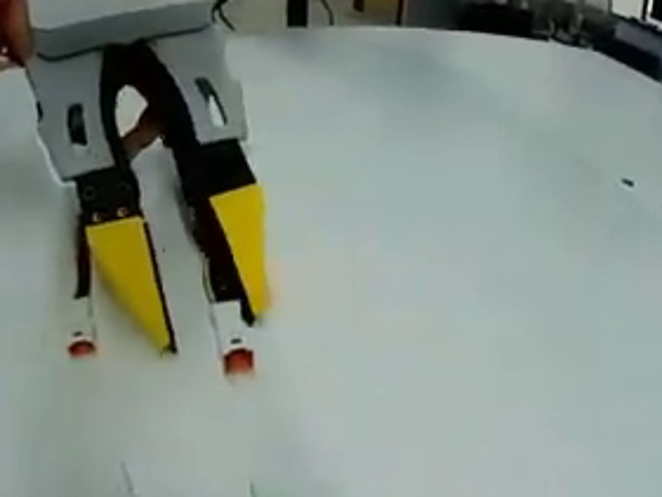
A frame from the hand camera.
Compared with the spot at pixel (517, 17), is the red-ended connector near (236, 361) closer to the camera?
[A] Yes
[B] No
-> A
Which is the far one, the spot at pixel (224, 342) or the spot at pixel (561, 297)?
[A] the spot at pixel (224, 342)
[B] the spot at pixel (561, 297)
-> B
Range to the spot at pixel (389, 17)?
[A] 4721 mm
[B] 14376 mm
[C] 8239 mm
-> A
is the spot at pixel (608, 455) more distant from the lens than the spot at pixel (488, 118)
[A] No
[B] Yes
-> A
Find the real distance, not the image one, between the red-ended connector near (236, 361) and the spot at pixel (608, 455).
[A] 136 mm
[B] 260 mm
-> A
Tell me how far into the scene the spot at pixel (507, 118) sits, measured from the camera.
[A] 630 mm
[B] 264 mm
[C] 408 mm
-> C
